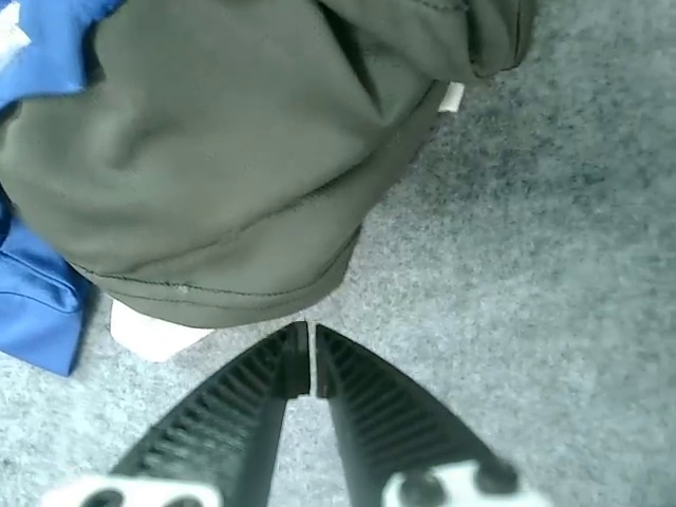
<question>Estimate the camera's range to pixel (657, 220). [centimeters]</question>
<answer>The depth is 16.6cm.</answer>
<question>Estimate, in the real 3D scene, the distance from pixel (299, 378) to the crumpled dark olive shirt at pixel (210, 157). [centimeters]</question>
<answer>Straight line: 7.1cm.</answer>
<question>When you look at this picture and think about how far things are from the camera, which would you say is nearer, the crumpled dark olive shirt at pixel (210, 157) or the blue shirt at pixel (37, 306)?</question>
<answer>The crumpled dark olive shirt is the nearer one.</answer>
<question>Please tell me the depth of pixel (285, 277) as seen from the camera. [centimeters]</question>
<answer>16.8cm or so.</answer>
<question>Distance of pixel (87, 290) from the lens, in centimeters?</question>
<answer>Pixel (87, 290) sits about 21.4cm away.</answer>
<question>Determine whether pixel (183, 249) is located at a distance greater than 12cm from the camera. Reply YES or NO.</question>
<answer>YES</answer>
